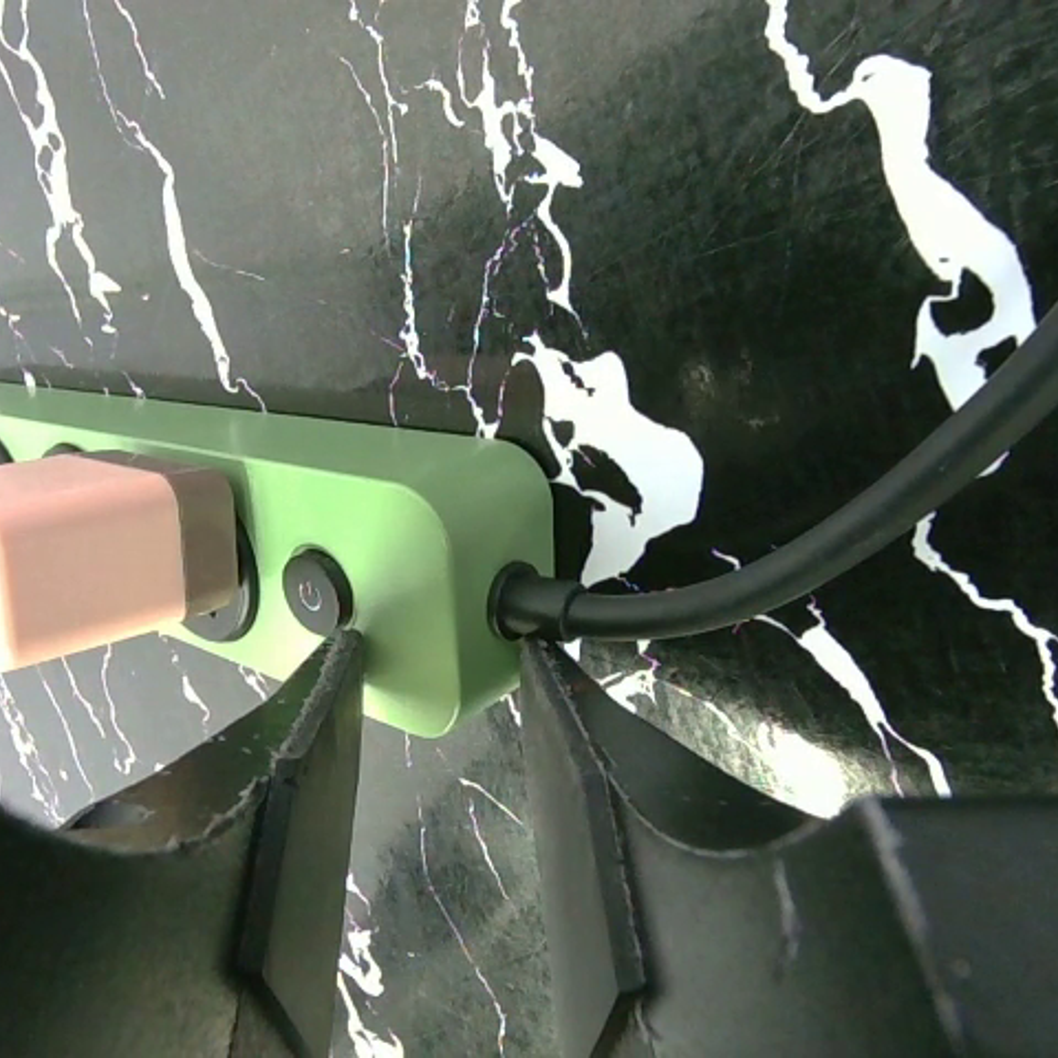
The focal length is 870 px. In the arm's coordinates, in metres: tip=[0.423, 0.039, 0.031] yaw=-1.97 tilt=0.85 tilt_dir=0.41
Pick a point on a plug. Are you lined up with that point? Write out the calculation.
Plug: at (27, 563)
Where the gripper would land if it went straight down: (439, 650)
Gap right in the picture ≈ -0.036 m
Gap up in the picture ≈ 0.023 m
Picture right, in the arm's axes = (cos(yaw), sin(yaw)) = (cos(-1.97), sin(-1.97)) = (-0.389, -0.921)
Picture up, in the arm's axes = (-sin(yaw), cos(yaw)) = (0.921, -0.389)
Move = gap right * picture right + gap up * picture up = -0.036 * (-0.389, -0.921) + 0.023 * (0.921, -0.389) = (0.035, 0.024) m
Goal = tip + move = (0.423, 0.039) + (0.035, 0.024) = (0.458, 0.063) m
Distance to move = sqrt(0.035^2 + 0.024^2) = 0.042 m
Lined up (within 0.02 m)? 0.042 >= 0.02, so no
